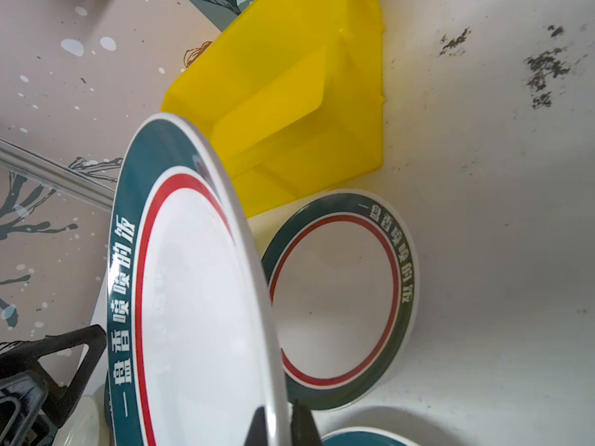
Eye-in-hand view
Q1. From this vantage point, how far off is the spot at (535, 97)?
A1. 25.8 centimeters

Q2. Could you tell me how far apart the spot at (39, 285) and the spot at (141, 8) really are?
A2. 58.2 centimeters

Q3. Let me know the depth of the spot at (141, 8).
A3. 48.2 centimeters

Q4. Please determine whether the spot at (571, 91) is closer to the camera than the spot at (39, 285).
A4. yes

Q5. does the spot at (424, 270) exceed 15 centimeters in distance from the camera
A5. yes

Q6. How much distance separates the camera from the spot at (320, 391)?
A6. 27.8 centimeters

